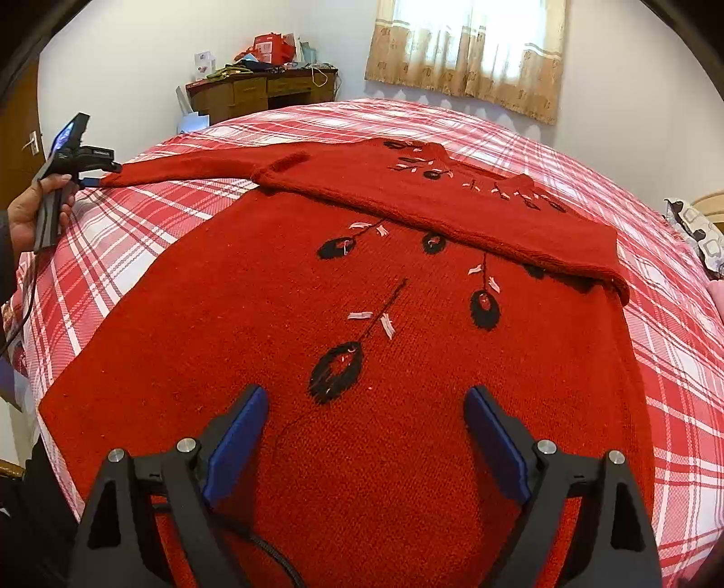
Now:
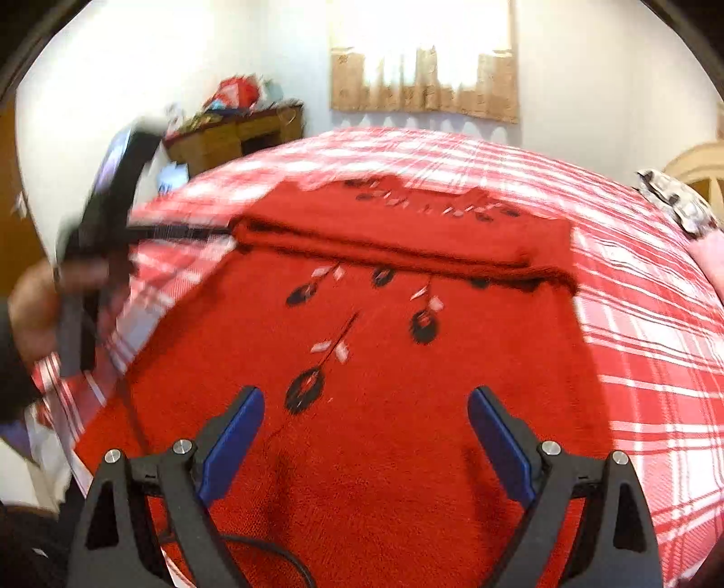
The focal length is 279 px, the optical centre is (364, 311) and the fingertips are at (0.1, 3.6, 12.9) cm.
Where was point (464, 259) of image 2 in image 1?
[520, 244]
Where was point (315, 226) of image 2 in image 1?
[352, 181]
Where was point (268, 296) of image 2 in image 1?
[295, 245]
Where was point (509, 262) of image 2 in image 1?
[565, 255]
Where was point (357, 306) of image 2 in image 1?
[405, 272]
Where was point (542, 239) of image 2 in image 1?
[593, 239]
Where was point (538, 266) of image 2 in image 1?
[594, 265]
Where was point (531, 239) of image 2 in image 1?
[582, 237]
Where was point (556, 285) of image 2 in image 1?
[609, 289]
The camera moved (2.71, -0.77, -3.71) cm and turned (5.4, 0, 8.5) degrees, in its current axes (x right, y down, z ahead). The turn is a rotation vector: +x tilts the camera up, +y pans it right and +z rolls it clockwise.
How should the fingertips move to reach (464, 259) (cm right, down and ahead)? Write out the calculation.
Same point in image 1: (520, 244)
Lens distortion: too large to triangulate
Depth by eye ~ 22.7 cm
Right of the camera ~ 8.7 cm
Down from the camera ~ -4.5 cm
Offset = (right, down, depth) - fingertips = (8.7, -4.5, 22.7) - (0.1, 3.6, 12.9) = (8.6, -8.1, 9.8) cm
Between the fingers? no
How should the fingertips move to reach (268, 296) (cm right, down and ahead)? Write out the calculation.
Same point in image 1: (295, 245)
Lens distortion: too large to triangulate
Depth by eye ~ 21.8 cm
Right of the camera ~ -7.8 cm
Down from the camera ~ -1.2 cm
Offset = (right, down, depth) - fingertips = (-7.8, -1.2, 21.8) - (0.1, 3.6, 12.9) = (-7.9, -4.8, 8.9) cm
Between the fingers? no
